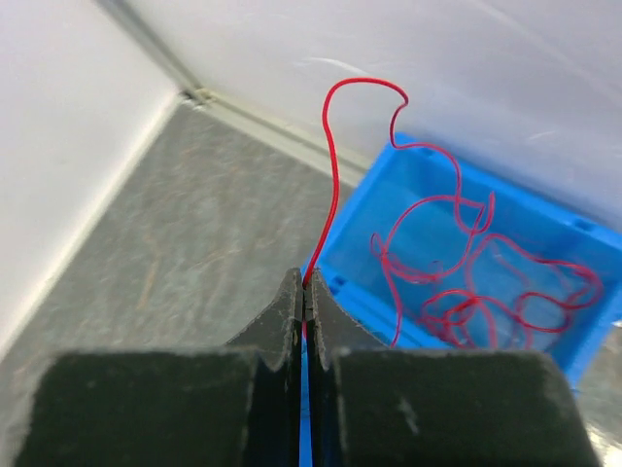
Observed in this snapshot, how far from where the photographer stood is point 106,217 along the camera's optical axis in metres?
0.600

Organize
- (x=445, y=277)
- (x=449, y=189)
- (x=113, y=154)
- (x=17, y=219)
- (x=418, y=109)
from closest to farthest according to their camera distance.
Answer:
(x=418, y=109) → (x=449, y=189) → (x=445, y=277) → (x=17, y=219) → (x=113, y=154)

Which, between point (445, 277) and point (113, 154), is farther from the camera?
point (113, 154)

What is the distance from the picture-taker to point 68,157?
1.816ft

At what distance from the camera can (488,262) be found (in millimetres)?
396

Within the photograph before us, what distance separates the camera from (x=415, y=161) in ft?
1.193

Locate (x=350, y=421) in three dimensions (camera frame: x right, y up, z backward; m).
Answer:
(0.003, -0.016, -0.031)

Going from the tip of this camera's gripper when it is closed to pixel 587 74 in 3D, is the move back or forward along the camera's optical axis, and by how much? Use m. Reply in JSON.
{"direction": "forward", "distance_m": 0.050}

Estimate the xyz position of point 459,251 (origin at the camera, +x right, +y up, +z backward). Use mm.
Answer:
(162, -19, -410)

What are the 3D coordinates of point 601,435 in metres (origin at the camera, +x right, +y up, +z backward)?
(0.259, -0.178, -0.334)

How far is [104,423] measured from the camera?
3.0 cm

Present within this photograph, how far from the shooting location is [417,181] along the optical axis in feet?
1.332

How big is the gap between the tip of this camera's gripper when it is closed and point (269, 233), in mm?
352

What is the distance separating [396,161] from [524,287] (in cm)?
18.2

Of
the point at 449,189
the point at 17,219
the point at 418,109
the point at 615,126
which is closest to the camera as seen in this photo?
the point at 615,126

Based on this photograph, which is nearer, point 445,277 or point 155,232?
point 445,277

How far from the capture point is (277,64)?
0.405 m

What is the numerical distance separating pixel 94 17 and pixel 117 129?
157 mm

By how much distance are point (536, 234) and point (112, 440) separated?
1.238ft

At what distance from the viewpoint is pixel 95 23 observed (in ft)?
1.643

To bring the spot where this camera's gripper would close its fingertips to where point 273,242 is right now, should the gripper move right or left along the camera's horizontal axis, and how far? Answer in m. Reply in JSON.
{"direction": "left", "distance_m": 0.044}

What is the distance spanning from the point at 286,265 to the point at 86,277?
0.329 meters

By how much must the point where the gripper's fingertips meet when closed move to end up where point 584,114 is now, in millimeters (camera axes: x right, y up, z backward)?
(166, 89, -74)

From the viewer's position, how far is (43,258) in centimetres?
59.2

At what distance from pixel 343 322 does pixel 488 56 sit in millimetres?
211

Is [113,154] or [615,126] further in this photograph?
[113,154]

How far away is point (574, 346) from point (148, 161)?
23.70 inches
